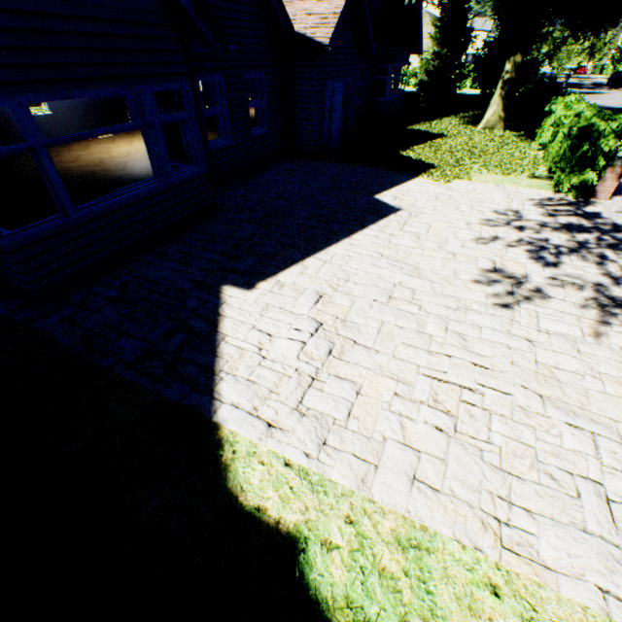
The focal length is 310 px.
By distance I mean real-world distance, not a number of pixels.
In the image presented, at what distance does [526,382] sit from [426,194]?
647 centimetres

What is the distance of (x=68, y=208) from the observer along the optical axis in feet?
15.6

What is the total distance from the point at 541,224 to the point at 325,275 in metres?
5.59

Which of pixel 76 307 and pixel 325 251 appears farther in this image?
pixel 325 251

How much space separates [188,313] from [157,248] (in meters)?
2.34

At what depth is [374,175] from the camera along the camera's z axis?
33.0ft

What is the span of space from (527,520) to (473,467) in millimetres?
509

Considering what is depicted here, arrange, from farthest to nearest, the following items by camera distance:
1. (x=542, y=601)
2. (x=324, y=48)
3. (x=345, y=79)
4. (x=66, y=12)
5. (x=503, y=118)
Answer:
(x=503, y=118) > (x=345, y=79) > (x=324, y=48) > (x=66, y=12) > (x=542, y=601)

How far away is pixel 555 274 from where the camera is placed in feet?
18.2

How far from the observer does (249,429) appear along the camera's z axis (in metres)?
3.22

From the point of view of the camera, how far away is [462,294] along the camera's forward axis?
505cm

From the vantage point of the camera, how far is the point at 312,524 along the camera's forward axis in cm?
257

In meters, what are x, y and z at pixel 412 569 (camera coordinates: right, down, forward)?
(0.77, 1.95, 2.35)

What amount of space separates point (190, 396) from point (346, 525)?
2072 mm

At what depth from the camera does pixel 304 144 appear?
1168 cm

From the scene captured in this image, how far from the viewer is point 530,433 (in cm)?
320

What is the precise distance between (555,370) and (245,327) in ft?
13.2

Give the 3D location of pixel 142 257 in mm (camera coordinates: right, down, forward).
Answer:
(-3204, -1025, 5910)

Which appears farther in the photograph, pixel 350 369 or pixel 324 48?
pixel 324 48

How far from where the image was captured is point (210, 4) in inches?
286

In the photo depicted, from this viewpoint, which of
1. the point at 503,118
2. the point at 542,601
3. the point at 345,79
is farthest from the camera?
the point at 503,118

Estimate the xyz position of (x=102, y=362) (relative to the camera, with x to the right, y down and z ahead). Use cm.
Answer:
(-261, 64, 390)

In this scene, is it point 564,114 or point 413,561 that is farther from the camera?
point 564,114
